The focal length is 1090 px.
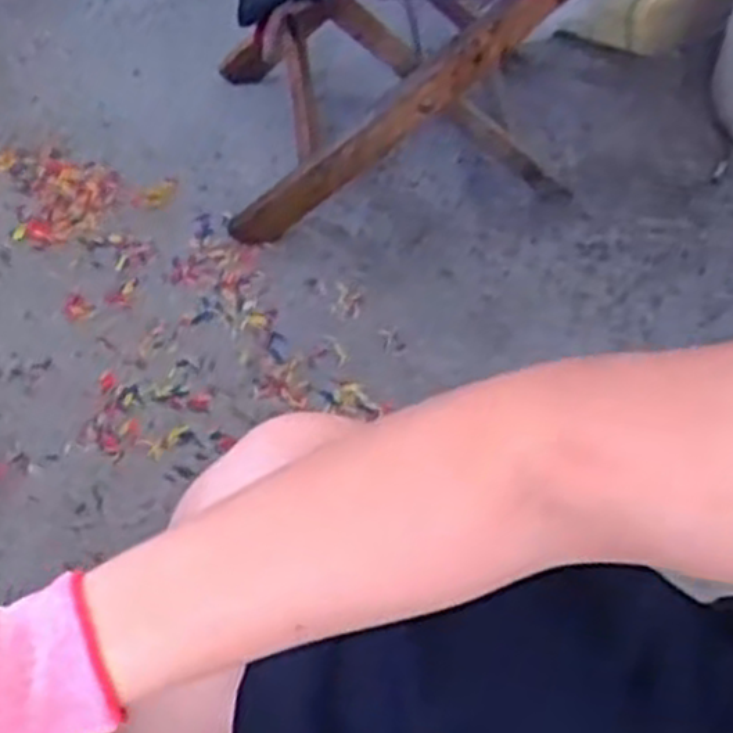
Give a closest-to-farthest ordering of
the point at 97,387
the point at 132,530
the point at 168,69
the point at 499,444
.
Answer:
the point at 499,444
the point at 132,530
the point at 97,387
the point at 168,69

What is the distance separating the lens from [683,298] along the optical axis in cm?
127.9

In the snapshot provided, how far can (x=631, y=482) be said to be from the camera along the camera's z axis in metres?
0.353

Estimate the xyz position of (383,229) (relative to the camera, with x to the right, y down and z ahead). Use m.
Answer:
(0.019, -0.164, 1.287)

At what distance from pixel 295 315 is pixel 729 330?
49.0cm

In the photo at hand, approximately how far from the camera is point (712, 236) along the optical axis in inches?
52.06

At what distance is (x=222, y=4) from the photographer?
1.478 metres

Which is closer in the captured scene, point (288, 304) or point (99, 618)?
point (99, 618)

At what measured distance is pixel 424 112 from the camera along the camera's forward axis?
1149 mm

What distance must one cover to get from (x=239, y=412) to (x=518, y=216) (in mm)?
425

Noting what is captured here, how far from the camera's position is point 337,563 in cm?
38.9

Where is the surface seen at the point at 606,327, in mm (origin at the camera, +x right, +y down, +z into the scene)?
(268, -46, 1253)

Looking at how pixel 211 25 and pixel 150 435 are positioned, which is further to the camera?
pixel 211 25

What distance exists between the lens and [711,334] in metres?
1.260

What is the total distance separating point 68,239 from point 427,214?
435mm

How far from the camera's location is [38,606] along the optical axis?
38.2 cm

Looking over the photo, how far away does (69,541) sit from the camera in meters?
1.031

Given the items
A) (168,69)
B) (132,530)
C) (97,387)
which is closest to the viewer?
(132,530)

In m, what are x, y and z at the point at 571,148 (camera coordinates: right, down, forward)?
(0.266, -0.284, 1.415)

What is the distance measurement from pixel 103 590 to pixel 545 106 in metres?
1.184

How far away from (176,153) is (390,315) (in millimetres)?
367

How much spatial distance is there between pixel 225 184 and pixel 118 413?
336 millimetres

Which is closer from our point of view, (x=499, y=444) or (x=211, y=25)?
(x=499, y=444)
